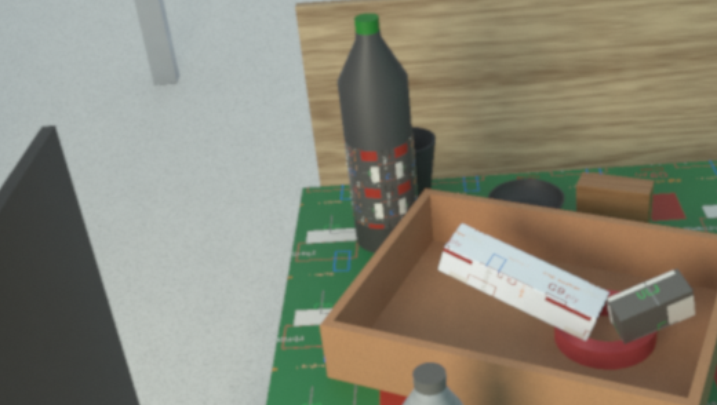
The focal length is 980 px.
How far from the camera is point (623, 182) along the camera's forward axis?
1291 mm

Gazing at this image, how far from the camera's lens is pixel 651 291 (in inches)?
40.86

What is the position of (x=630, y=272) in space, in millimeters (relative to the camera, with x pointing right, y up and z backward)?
(337, -86, -1200)

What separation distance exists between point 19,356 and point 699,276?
0.856 metres

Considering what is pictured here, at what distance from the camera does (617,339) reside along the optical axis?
3.613 feet

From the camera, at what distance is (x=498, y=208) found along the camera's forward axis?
1.240 metres

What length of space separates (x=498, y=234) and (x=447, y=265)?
0.578 feet

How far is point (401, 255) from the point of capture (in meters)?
1.220

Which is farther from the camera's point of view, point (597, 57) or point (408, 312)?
point (597, 57)

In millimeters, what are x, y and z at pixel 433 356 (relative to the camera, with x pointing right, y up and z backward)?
(78, -159, -1013)

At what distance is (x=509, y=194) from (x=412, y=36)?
0.378m

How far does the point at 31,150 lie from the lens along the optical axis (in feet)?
4.555

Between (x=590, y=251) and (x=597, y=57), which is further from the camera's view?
(x=597, y=57)

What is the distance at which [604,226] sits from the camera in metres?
1.184

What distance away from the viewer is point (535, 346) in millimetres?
1106

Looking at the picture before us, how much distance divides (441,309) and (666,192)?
0.404 metres

